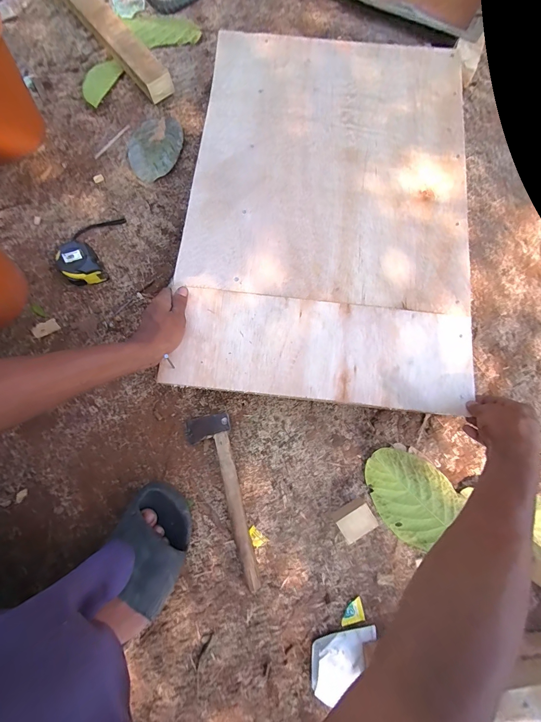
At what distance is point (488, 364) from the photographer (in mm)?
539

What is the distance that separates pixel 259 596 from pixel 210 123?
809mm

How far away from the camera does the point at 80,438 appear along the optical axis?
48.8cm

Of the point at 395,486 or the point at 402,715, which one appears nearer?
the point at 402,715

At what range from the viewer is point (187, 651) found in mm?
427

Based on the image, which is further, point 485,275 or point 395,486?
point 485,275

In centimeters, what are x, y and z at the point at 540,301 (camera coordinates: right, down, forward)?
(51.5, -11.3, 56.6)

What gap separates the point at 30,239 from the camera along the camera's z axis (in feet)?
1.849

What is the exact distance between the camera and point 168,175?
595mm

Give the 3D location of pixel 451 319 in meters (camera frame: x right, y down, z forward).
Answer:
(0.297, -0.069, 0.485)

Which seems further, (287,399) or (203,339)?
(287,399)

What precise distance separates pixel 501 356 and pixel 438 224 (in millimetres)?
264

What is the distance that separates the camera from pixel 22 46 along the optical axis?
65.2 centimetres

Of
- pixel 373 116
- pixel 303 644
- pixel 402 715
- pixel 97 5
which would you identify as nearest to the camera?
pixel 402 715

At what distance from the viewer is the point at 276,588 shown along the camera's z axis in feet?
1.472

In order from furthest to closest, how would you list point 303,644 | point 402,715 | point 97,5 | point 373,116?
point 97,5 > point 373,116 > point 303,644 > point 402,715

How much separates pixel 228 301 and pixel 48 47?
0.740 m

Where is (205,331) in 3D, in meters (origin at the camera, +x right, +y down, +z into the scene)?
(-0.102, -0.047, 0.465)

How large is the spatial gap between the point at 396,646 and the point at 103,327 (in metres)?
0.568

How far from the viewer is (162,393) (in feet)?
1.661

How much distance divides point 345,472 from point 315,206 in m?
0.462

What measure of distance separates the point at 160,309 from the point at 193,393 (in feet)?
0.505

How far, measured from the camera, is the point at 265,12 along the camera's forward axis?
696 mm
